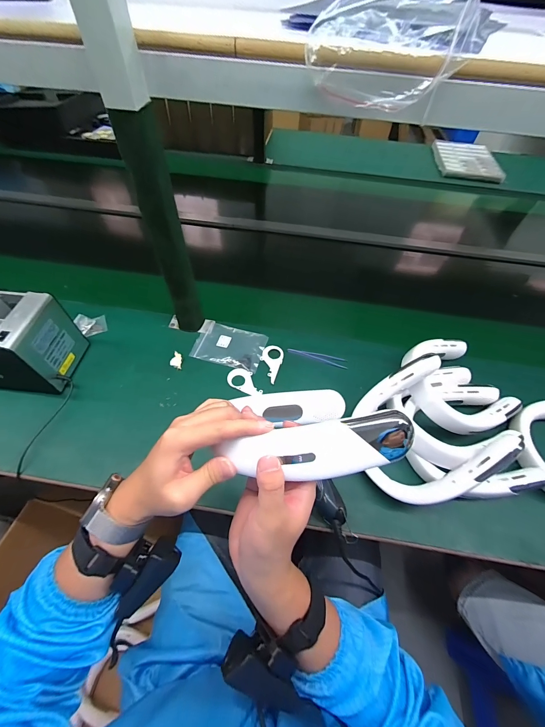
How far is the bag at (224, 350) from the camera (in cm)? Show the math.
Opposite edges: (196, 339), (261, 355)
Physical span ≈ 14.7 cm
Span in the image = √((261 - 196)² + (355 - 339)²) = 67 px
Focal length ≈ 290 px
Depth = focal length · physical span / span in the image = 290 · 14.7 / 67 = 63.6 cm
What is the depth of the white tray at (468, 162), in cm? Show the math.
Opposite edges: (433, 157), (500, 166)
Physical span ≈ 28.8 cm
Span in the image = √((500 - 433)² + (166 - 157)²) = 68 px
Depth = focal length · physical span / span in the image = 290 · 28.8 / 68 = 122.8 cm
